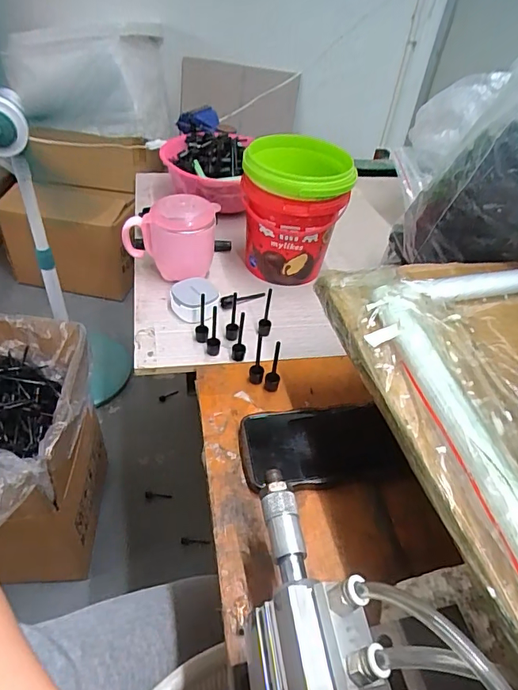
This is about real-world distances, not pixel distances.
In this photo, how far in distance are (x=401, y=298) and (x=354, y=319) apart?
0.039 m

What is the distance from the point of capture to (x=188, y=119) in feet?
2.700

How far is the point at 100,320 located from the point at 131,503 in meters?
0.791

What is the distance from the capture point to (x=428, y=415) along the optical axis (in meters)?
0.284

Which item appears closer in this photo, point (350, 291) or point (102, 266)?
point (350, 291)

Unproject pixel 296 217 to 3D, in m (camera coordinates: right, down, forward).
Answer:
(0.043, -0.148, 0.527)

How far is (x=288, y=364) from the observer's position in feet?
1.665

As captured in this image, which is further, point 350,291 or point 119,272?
point 119,272

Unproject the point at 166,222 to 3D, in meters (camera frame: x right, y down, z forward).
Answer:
(-0.107, -0.142, 0.528)

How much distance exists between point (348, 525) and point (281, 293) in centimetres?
31.4

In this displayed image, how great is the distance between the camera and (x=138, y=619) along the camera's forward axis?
0.480 m

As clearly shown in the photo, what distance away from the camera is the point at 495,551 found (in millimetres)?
224

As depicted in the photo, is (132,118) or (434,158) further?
(132,118)

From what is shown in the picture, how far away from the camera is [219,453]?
41.5cm

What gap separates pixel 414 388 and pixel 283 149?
0.402 metres

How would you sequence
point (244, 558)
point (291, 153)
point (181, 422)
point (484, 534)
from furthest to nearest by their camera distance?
point (181, 422) → point (291, 153) → point (244, 558) → point (484, 534)

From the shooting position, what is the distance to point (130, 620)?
476mm

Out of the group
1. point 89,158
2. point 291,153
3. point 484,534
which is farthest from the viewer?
point 89,158

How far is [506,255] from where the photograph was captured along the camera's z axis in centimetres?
44.6

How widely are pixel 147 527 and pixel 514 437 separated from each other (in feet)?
3.285

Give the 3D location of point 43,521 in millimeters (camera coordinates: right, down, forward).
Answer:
(-379, 311, 806)

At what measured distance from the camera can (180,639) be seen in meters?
0.511

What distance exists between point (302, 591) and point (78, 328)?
0.771m
